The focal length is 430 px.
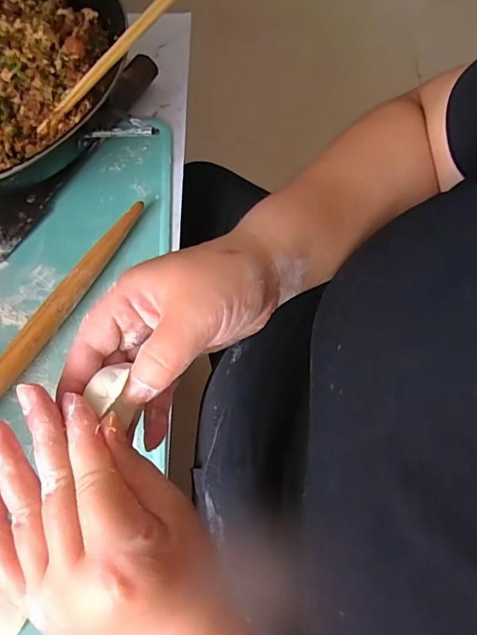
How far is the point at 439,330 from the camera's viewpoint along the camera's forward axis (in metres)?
0.19

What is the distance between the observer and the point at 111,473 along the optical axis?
171 millimetres

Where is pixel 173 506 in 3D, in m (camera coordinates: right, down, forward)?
(-0.031, 0.083, 0.190)

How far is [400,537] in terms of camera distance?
172mm

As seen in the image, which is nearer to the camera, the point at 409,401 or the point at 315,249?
the point at 409,401

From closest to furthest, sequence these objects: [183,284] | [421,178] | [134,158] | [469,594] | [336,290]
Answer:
[469,594], [183,284], [336,290], [421,178], [134,158]

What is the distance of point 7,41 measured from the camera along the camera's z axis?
0.39 m

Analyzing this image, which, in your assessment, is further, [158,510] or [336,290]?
[336,290]

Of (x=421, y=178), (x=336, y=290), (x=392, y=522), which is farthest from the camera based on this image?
(x=421, y=178)

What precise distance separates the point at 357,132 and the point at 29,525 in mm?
303

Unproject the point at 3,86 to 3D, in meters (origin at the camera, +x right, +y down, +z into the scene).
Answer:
(-0.227, -0.224, 0.366)

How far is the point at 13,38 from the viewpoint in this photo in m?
0.39

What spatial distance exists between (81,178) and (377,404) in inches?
15.68

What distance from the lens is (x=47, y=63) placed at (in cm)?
37.1

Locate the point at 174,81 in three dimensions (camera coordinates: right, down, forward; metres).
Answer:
(-0.086, -0.304, 0.525)

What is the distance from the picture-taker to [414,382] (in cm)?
18.9

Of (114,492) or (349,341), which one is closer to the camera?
(114,492)

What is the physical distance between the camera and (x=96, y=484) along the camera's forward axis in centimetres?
16.5

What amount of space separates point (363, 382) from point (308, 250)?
0.08 meters

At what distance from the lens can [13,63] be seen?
14.52 inches

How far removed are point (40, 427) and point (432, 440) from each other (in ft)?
0.52

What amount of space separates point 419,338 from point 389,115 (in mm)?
190

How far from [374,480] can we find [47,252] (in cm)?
37.2
